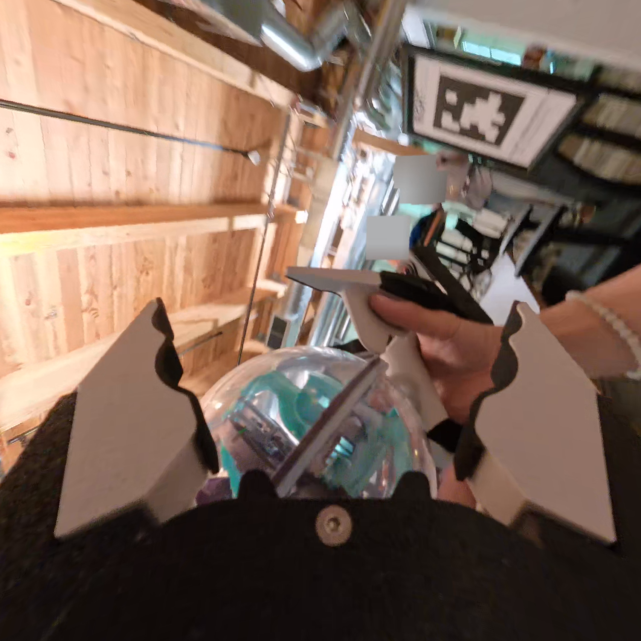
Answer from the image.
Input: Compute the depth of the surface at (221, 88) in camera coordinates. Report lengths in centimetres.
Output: 280.8 centimetres
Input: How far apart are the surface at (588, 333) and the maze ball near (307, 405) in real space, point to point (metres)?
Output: 0.191 metres
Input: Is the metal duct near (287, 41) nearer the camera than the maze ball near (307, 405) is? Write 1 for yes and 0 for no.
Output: 0
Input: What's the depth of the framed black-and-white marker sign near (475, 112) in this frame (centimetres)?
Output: 55.4 centimetres
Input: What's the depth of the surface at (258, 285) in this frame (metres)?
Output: 4.846 metres
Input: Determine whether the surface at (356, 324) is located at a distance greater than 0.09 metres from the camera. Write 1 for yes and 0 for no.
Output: 1
